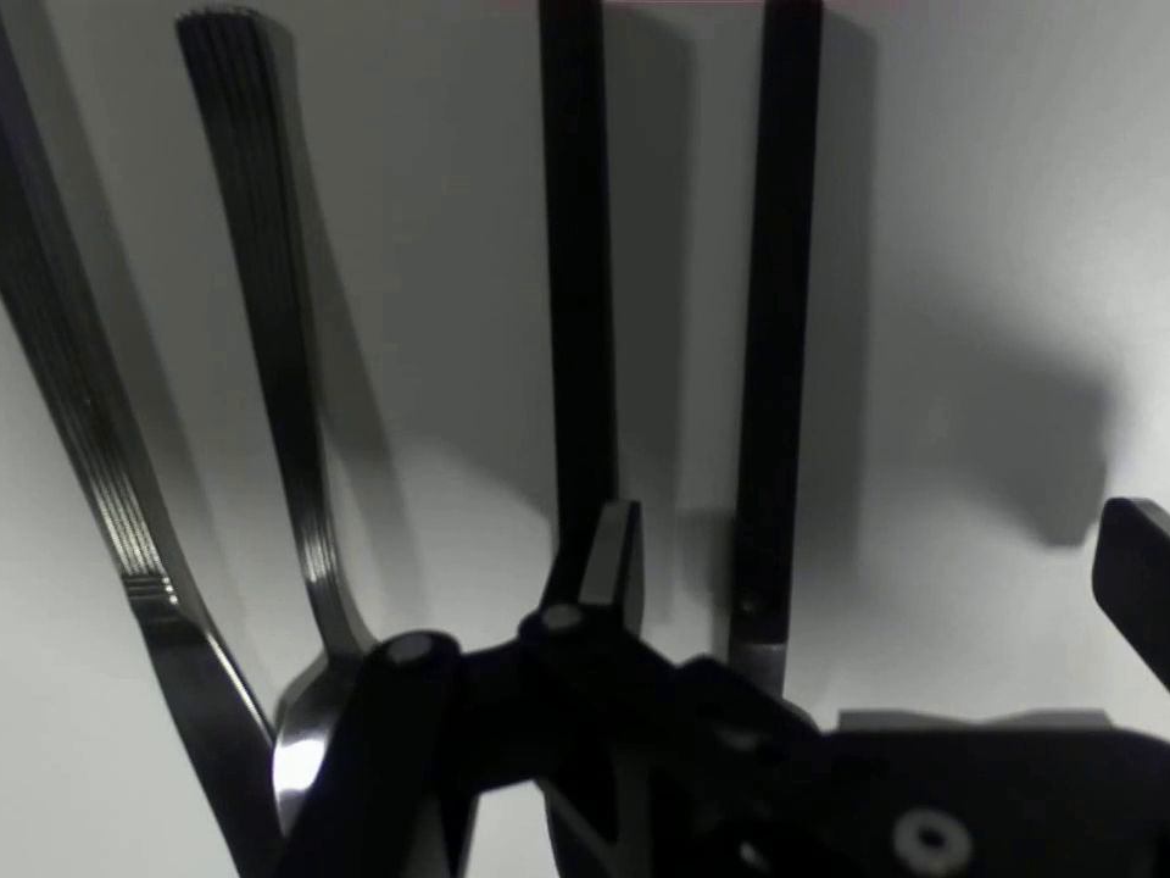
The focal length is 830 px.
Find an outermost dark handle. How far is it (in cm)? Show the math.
Position in the image: (776, 343)
Endpoints: (745, 346), (805, 349)
Size in pixels = √((805 - 745)² + (349 - 346)²) = 60 px
True size ≈ 1.1 cm
Distance = focal length · true size / size in pixels = 830 · 1.1 / 60 = 15.2 cm
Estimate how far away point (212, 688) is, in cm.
17.8
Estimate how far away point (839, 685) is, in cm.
18.0
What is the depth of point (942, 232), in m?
0.144
